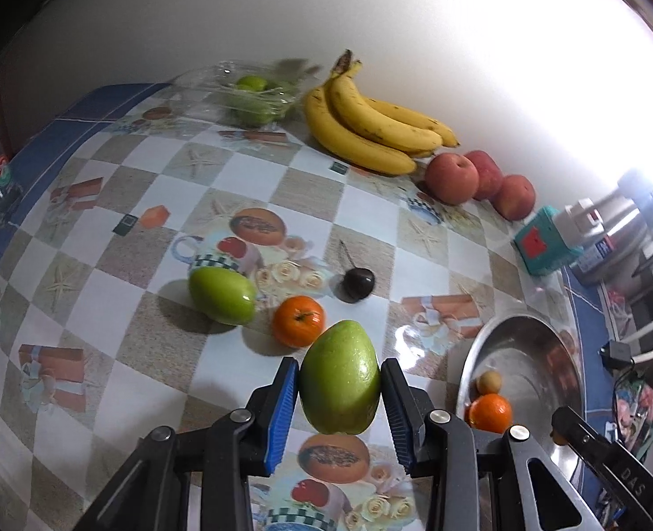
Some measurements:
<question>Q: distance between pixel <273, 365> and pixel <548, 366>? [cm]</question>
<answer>About 32.0 cm</answer>
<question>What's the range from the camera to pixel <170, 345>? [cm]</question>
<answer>About 17.0 cm</answer>
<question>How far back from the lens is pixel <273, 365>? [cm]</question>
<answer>About 18.3 cm</answer>
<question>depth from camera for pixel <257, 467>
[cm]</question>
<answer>About 6.0 cm</answer>
